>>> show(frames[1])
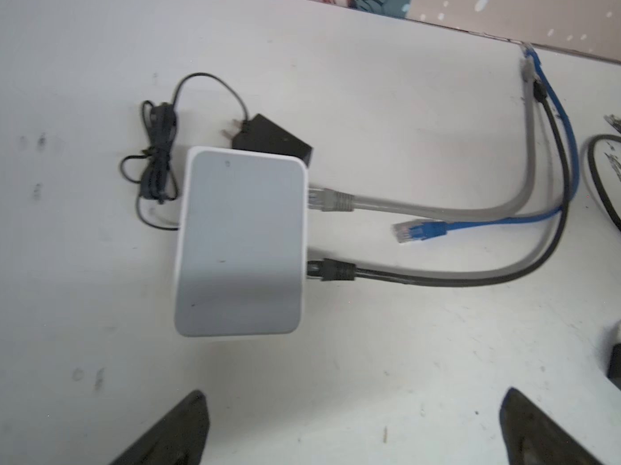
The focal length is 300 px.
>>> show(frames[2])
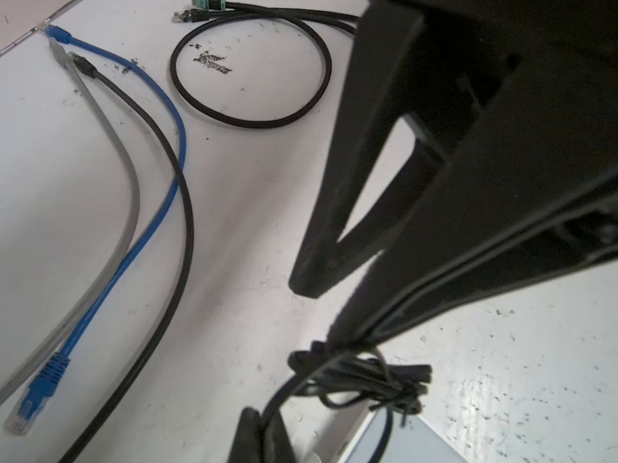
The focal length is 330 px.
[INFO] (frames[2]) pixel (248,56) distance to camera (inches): 14.6
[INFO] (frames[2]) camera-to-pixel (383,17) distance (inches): 3.3
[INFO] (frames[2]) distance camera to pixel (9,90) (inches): 11.8
